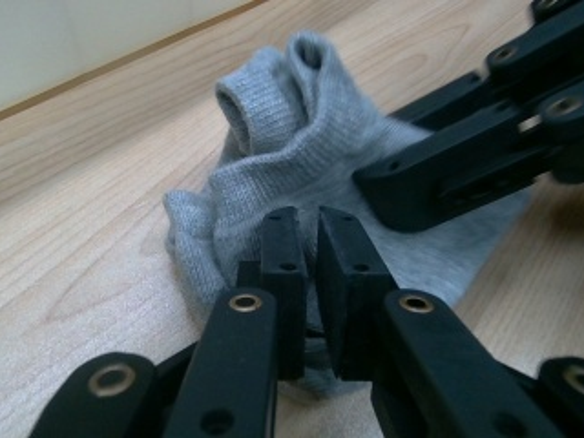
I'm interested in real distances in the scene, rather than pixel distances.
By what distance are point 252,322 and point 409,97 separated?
153 millimetres

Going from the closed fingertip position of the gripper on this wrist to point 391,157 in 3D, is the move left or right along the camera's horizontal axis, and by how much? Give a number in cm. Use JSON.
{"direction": "right", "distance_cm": 2.2}

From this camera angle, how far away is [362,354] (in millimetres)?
74

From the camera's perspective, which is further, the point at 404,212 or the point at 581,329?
the point at 581,329

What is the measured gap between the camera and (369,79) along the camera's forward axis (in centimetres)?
18.7

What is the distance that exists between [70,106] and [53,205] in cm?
4.9

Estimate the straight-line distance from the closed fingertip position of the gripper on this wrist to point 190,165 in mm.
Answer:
56

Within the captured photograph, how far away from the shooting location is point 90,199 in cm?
12.8

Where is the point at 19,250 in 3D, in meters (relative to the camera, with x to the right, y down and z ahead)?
(-0.082, 0.010, 0.114)

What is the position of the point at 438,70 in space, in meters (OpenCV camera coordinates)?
(0.072, -0.073, 0.199)

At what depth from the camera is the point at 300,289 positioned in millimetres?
72

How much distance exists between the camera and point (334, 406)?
0.098 m

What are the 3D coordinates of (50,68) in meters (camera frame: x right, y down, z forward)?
(-0.091, -0.057, 0.143)

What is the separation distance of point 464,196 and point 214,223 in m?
0.062

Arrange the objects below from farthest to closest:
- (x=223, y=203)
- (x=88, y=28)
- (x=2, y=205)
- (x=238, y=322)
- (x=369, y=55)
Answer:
1. (x=369, y=55)
2. (x=88, y=28)
3. (x=2, y=205)
4. (x=223, y=203)
5. (x=238, y=322)

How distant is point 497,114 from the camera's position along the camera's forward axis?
0.093 metres

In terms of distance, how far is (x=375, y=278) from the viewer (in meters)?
0.071

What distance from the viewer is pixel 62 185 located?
0.129 meters

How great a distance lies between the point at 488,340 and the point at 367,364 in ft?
0.203

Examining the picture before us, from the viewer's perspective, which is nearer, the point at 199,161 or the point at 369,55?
the point at 199,161

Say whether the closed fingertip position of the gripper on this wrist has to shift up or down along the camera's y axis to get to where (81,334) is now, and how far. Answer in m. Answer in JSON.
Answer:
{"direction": "down", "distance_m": 0.023}

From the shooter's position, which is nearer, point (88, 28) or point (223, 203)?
point (223, 203)

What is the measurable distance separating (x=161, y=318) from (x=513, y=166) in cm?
9.7

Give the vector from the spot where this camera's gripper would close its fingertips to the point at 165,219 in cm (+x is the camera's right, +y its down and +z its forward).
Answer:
(-4.4, -0.7, 1.3)

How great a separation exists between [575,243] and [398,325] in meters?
0.119

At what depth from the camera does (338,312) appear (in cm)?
7.5

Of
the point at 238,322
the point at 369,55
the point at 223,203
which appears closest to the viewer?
the point at 238,322
